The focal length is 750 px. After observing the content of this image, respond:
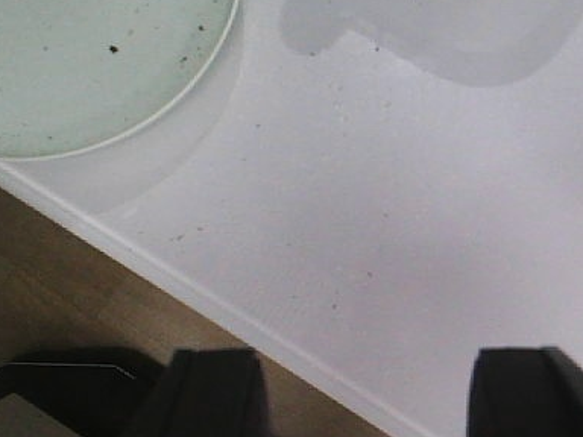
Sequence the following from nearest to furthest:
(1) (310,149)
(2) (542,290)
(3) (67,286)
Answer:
1. (2) (542,290)
2. (1) (310,149)
3. (3) (67,286)

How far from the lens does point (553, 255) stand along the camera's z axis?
12.54 inches

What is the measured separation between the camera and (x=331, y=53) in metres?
0.350

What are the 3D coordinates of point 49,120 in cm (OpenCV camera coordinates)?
(-10.9, -4.4, 34.9)

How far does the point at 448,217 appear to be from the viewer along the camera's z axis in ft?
1.072

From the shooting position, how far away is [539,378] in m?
0.100

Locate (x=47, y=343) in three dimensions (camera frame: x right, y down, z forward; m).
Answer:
(-0.351, 0.181, 1.127)

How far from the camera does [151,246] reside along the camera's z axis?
33.6cm

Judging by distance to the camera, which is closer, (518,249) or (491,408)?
(491,408)

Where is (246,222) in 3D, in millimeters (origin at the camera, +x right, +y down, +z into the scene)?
(-20, 2, 334)

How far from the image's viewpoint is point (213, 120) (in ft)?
1.138

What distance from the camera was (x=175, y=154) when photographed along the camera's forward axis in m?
0.345

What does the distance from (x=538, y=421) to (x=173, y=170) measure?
0.269 metres

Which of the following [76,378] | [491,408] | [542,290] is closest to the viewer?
[491,408]

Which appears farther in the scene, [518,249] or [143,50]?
[143,50]

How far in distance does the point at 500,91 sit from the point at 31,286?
95.6cm

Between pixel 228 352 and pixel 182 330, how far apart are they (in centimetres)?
102.4

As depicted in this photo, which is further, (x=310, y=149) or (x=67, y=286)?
(x=67, y=286)

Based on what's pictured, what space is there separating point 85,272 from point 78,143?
83.7 centimetres

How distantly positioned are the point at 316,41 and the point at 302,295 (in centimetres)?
12.0

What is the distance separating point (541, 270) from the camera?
31.7 cm

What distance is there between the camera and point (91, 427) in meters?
0.934

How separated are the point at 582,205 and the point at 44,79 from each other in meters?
0.250
